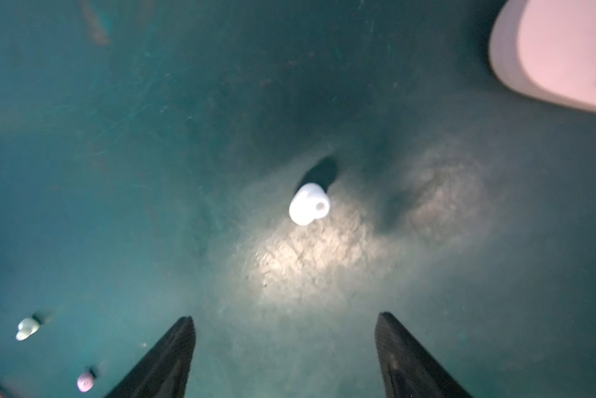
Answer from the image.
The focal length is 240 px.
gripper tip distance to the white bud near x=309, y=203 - 2.0 inches
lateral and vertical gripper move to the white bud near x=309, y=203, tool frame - right: 0.6 inches, up: 1.2 inches
